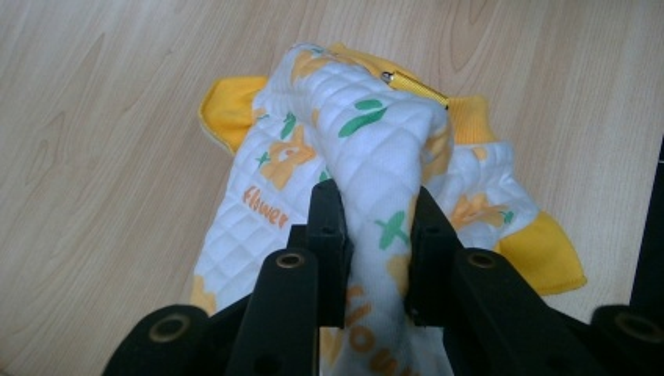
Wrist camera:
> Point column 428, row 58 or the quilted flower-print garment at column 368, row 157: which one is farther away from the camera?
Point column 428, row 58 is further.
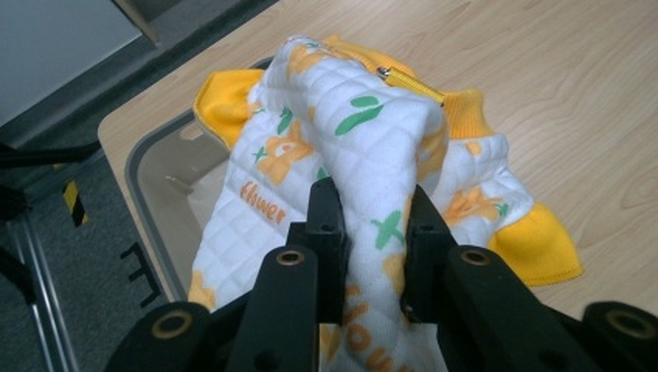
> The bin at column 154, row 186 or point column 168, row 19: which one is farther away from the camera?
Point column 168, row 19 is further.
